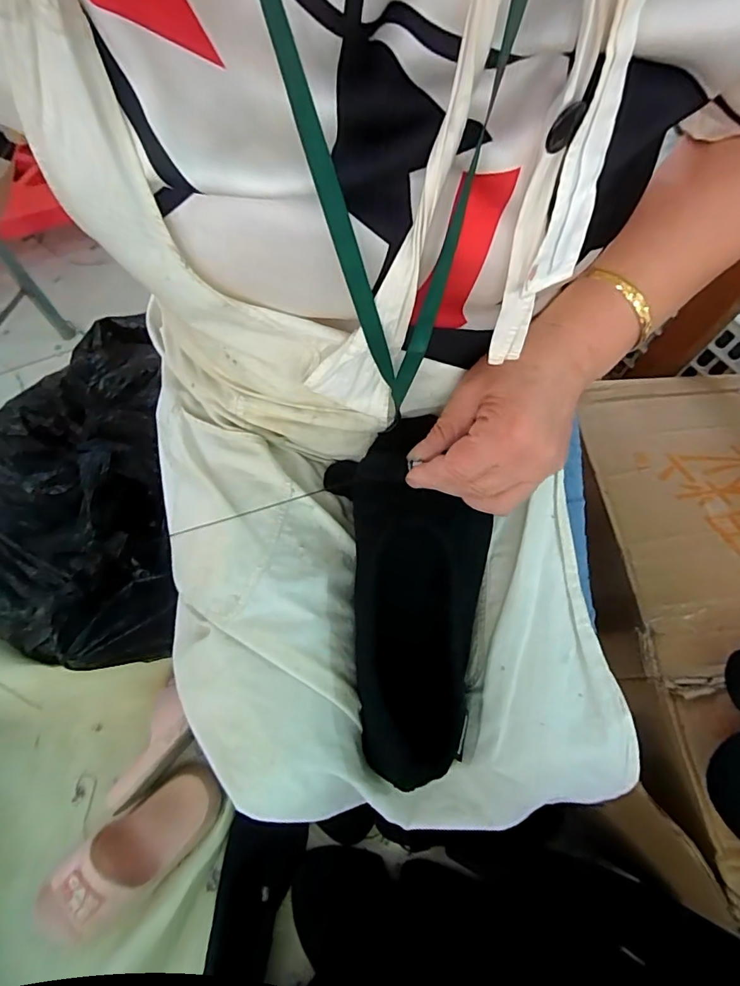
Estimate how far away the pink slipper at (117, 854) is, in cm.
60.2
